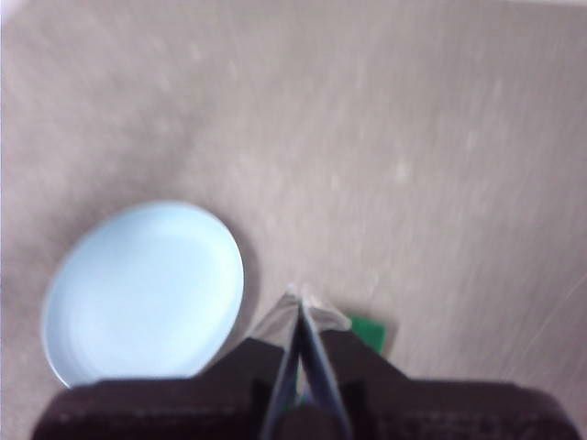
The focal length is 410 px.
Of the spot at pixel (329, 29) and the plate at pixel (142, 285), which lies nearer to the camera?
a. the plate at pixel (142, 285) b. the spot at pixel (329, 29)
a
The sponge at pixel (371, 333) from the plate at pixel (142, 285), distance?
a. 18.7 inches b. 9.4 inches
b
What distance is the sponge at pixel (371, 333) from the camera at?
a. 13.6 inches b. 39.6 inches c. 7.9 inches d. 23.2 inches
a
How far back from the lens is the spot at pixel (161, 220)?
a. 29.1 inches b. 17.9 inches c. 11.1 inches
b
